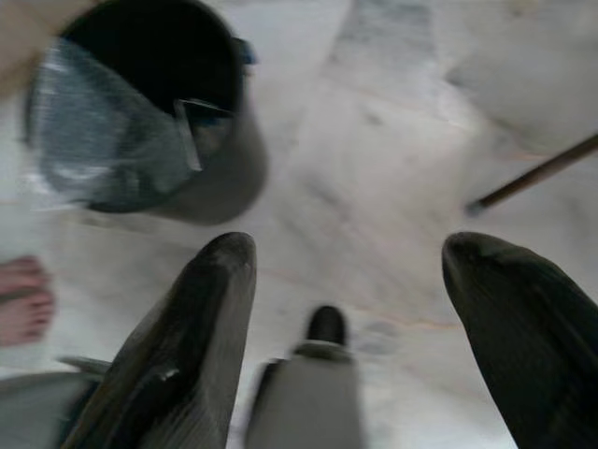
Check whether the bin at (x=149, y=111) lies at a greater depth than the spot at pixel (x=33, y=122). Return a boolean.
true

